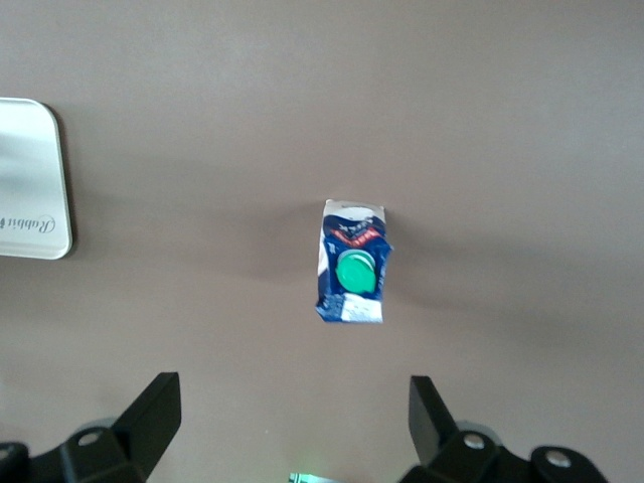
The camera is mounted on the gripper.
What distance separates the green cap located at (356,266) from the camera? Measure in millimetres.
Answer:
321 millimetres.
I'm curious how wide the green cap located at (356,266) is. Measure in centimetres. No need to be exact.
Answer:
roughly 3 centimetres
